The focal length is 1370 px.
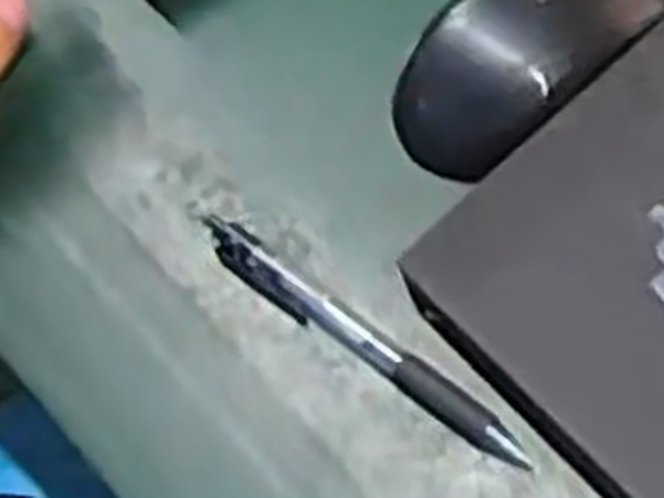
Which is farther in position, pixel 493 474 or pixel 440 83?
pixel 440 83

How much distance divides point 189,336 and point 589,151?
15.0cm

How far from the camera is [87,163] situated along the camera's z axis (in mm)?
518

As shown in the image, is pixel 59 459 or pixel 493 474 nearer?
pixel 493 474

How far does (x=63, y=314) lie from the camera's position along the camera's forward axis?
19.30 inches

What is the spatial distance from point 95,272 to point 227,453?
8.5cm

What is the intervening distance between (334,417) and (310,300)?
42 millimetres

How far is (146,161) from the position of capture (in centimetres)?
51.0

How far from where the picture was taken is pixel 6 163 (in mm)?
527

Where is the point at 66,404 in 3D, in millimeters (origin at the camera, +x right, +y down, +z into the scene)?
(-90, 53, 477)

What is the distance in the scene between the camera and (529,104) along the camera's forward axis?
18.58 inches

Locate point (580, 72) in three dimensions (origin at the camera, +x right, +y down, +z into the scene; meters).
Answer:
(0.086, -0.061, 0.469)

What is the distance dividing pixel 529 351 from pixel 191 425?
0.116m

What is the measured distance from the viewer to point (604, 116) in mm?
457

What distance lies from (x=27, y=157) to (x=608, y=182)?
22.1 cm

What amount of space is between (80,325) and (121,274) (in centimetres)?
2.3

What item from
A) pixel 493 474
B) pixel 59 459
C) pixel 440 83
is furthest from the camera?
pixel 59 459

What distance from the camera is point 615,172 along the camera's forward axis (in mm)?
449

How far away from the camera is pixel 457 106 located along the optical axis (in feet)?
1.599

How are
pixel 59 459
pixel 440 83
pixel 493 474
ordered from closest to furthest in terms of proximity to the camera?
pixel 493 474 → pixel 440 83 → pixel 59 459

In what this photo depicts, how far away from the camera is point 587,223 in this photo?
447mm

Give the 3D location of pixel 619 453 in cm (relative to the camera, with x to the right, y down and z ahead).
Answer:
(9.1, 6.4, 42.9)
